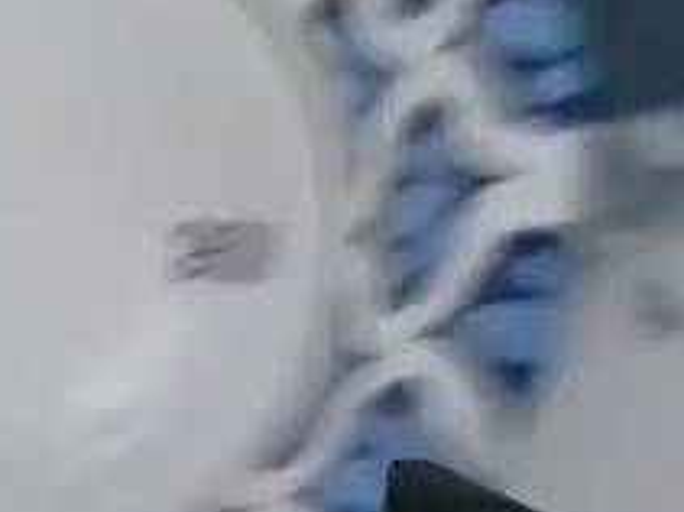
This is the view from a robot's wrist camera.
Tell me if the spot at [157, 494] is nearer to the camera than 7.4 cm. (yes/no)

No

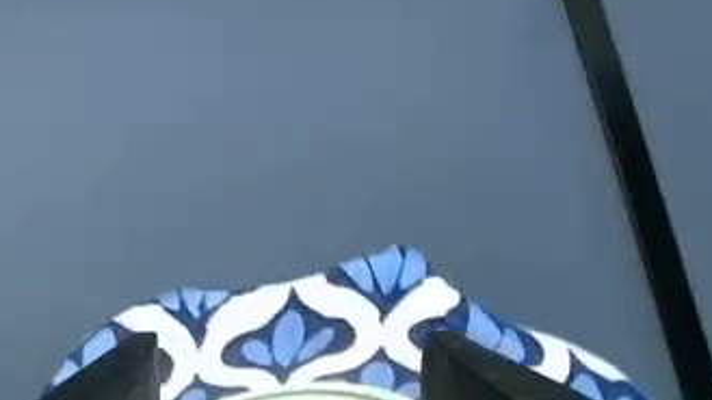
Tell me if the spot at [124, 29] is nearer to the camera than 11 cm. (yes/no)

No

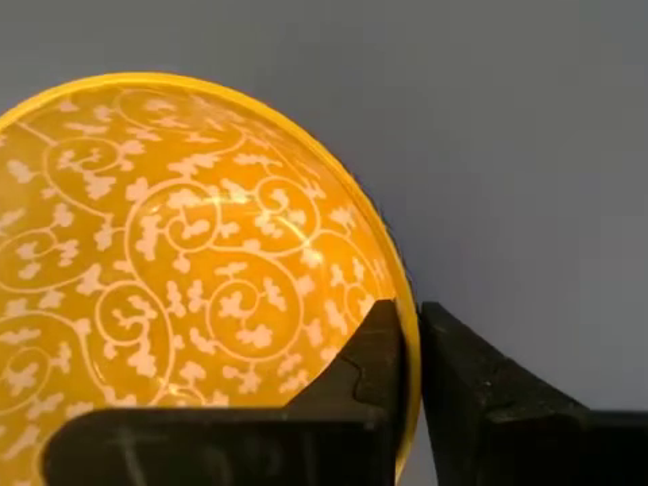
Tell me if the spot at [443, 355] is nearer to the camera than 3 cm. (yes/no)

No

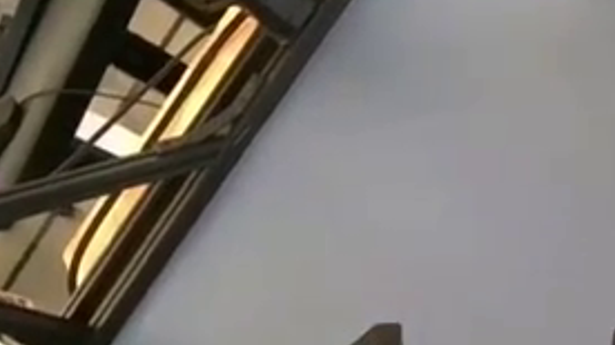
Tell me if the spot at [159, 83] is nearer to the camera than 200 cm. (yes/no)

Yes

